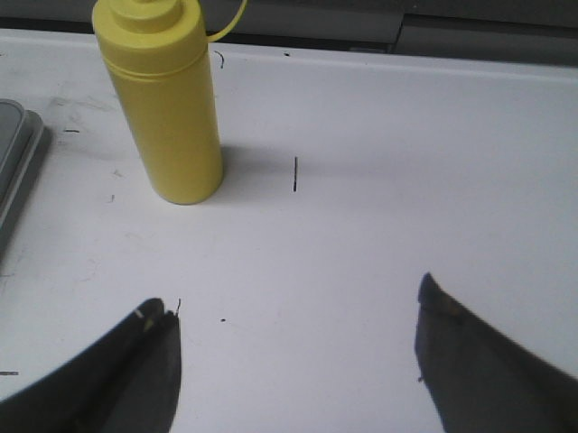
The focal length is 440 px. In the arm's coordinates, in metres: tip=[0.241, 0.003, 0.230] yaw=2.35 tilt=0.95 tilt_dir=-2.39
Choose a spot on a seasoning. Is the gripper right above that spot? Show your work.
Seasoning: at (163, 99)
Where the gripper would land: below the picture
Offset right in the picture ≈ -0.072 m
Offset up in the picture ≈ 0.160 m
Picture right, in the arm's axes = (cos(yaw), sin(yaw)) = (cos(2.35), sin(2.35)) = (-0.703, 0.711)
Picture up, in the arm's axes = (-sin(yaw), cos(yaw)) = (-0.711, -0.703)
Move = offset right · picture right + offset up · picture up = -0.072 · (-0.703, 0.711) + 0.160 · (-0.711, -0.703) = (-0.063, -0.164) m
New position = tip + move = (0.241, 0.003) + (-0.063, -0.164) = (0.178, -0.161) m
Length of the move = √((-0.063)² + (-0.164)²) = 0.176 m
Lined up (within 0.02 m)? 0.176 ≥ 0.02, so no
